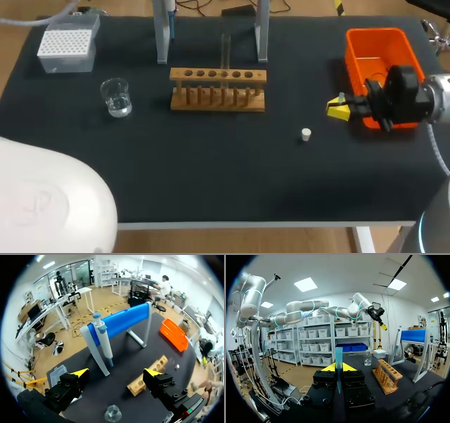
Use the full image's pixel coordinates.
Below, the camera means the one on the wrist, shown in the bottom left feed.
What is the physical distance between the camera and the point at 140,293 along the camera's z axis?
1.393 meters

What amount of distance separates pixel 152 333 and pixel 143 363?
267 millimetres

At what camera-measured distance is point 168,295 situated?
158.8 centimetres

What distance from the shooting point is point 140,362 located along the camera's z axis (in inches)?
15.80

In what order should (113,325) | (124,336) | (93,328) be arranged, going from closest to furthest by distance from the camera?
1. (93,328)
2. (113,325)
3. (124,336)

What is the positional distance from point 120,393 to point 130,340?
325mm

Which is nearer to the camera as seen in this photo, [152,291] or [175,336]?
[175,336]

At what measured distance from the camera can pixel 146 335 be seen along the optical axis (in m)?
0.387

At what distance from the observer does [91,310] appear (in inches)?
74.83

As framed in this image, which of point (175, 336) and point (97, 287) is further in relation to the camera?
point (97, 287)

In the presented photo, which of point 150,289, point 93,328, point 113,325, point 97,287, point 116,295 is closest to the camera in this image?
point 93,328

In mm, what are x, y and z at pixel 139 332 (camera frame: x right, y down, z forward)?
(174, -74, 524)

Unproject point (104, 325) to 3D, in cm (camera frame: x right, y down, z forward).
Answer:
(-2.5, -3.9, 16.4)

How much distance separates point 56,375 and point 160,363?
0.583m

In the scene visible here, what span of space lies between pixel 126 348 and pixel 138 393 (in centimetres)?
26.8

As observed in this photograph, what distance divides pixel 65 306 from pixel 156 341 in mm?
3322

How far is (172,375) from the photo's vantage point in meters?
0.344

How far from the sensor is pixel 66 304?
2.100 meters

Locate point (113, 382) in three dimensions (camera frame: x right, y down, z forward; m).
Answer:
(-0.009, 0.205, 0.338)

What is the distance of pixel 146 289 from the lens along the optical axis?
1.376 m

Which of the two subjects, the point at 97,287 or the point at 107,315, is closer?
the point at 107,315

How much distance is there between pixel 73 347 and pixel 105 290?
3.210 m

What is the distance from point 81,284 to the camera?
3.534 meters
